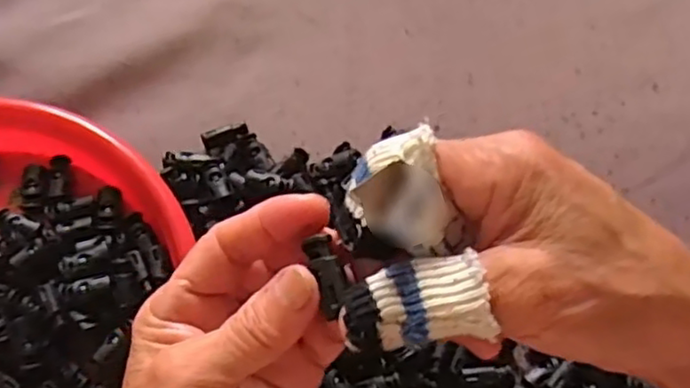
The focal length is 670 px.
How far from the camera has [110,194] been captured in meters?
0.377

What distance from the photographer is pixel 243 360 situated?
207mm

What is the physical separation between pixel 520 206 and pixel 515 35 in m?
0.261

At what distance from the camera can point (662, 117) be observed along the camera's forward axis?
1.369 ft

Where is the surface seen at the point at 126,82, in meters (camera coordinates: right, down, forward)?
(-0.135, -0.069, 0.406)

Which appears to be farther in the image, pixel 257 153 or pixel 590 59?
pixel 590 59

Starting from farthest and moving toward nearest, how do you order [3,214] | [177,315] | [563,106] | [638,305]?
[563,106] → [3,214] → [177,315] → [638,305]

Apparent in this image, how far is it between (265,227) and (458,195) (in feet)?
0.209

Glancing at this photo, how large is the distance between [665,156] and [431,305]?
275 mm

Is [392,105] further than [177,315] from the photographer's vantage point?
Yes

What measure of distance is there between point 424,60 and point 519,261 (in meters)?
0.252

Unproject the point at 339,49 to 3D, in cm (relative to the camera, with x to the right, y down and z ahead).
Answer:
(-0.4, -8.9, 41.9)

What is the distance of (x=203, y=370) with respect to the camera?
202 millimetres

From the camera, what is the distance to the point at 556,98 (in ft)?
1.376

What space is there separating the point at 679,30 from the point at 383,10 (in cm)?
18.5

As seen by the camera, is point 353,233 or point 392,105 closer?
point 353,233

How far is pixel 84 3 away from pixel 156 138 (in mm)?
108

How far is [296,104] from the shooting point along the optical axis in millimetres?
408

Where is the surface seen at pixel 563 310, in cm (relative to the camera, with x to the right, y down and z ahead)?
(6.0, 3.2, 18.8)

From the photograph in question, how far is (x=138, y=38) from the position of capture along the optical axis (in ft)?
1.367

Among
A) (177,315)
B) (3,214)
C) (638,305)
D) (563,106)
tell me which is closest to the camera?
(638,305)

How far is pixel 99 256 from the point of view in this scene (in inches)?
13.61

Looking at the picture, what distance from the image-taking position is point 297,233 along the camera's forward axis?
8.67 inches
